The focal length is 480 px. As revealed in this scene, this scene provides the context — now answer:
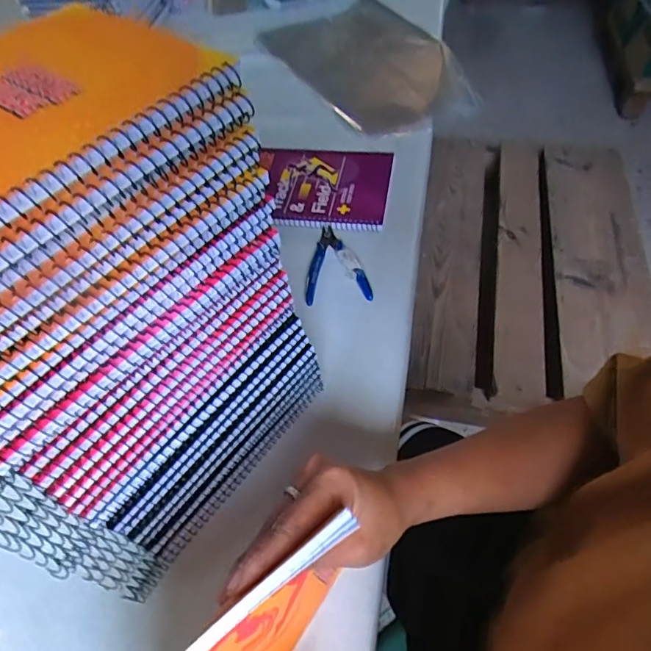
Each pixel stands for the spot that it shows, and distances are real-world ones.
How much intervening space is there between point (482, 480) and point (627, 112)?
2.177 meters

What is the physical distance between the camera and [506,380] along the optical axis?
115.0cm

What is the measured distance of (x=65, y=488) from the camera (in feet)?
0.873

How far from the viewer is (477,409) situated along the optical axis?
120.0 centimetres

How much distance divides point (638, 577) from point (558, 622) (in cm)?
6.8

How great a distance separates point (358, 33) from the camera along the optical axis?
855mm

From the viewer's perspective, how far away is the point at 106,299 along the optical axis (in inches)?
8.93

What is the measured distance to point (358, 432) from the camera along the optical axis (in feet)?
1.414

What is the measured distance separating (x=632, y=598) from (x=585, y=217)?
142.4 centimetres

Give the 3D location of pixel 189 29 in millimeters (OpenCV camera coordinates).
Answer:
(-282, -618, 1003)

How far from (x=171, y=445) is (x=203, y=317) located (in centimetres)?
9.4

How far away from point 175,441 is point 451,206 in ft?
4.469

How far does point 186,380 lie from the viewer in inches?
12.14

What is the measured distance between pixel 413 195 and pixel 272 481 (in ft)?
1.350

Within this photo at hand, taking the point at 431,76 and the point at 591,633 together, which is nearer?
the point at 591,633

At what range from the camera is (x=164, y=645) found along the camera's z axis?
34.4 cm

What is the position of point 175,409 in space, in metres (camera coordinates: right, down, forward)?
(-0.097, 0.055, 0.312)

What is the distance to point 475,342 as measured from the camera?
128.1 cm

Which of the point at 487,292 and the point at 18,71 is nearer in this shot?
the point at 18,71

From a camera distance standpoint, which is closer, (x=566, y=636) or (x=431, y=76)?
(x=566, y=636)

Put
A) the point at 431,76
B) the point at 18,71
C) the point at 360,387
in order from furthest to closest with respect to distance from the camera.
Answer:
1. the point at 431,76
2. the point at 360,387
3. the point at 18,71

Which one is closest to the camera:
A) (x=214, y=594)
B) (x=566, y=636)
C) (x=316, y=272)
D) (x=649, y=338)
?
(x=566, y=636)

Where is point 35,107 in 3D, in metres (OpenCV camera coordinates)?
(-0.130, -0.098, 0.216)
